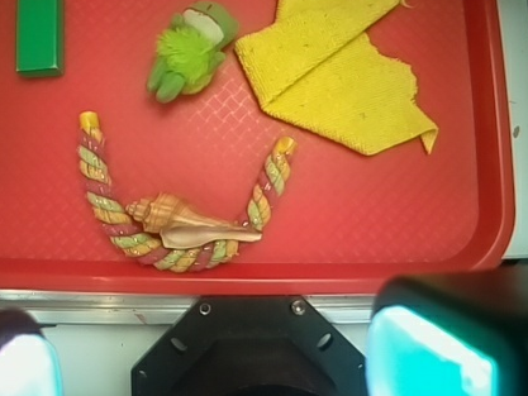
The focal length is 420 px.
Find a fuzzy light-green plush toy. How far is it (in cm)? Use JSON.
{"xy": [191, 52], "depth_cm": 27.3}
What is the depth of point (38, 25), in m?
0.288
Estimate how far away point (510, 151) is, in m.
0.292
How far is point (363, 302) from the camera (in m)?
0.292
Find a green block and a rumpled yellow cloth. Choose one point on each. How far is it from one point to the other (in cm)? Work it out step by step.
Green block: at (38, 29), depth ≈ 28.8 cm
Rumpled yellow cloth: at (346, 75), depth ≈ 30.1 cm
Difference across the image ≈ 22.1 cm
Depth difference = 30.1 - 28.8 = 1.3 cm
Total distance = sqrt(difference across the image^2 + depth difference^2) = sqrt(22.1^2 + 1.3^2) = 22.1 cm
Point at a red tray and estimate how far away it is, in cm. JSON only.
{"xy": [214, 269], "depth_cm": 28.0}
